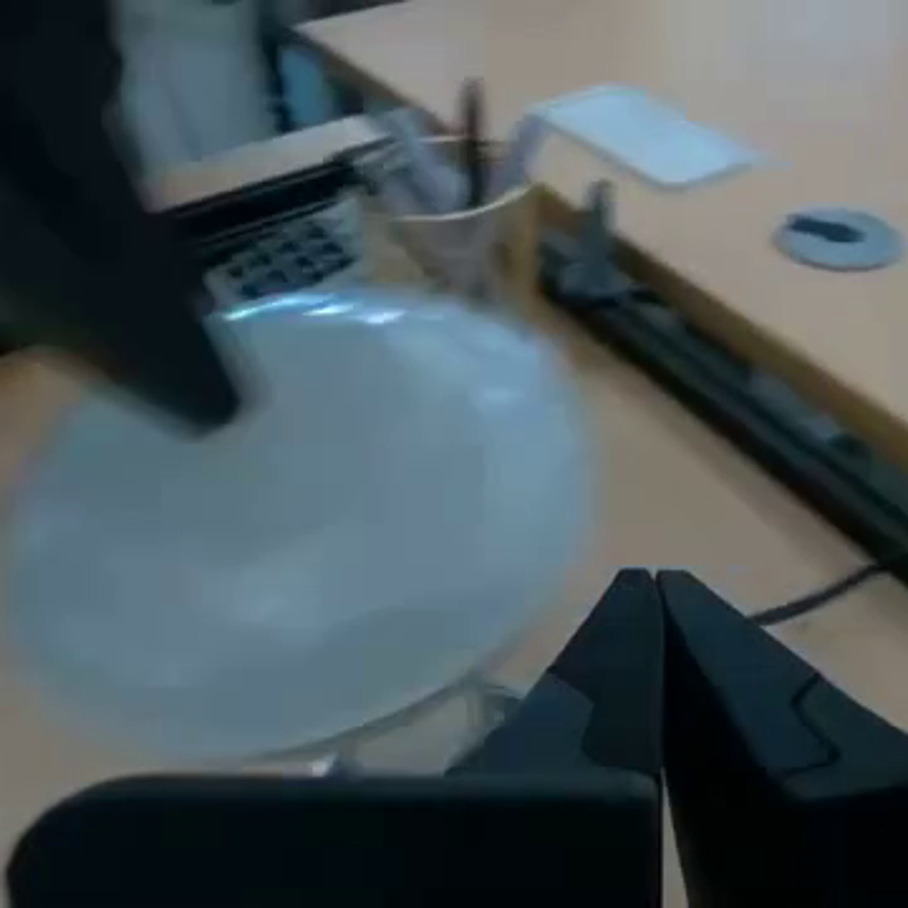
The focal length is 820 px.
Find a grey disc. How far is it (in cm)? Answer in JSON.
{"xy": [831, 238], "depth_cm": 49.9}
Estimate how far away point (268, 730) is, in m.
0.115
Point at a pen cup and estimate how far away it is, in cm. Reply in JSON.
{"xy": [460, 253], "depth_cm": 35.6}
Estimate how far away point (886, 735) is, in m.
0.064
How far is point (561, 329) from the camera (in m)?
0.439
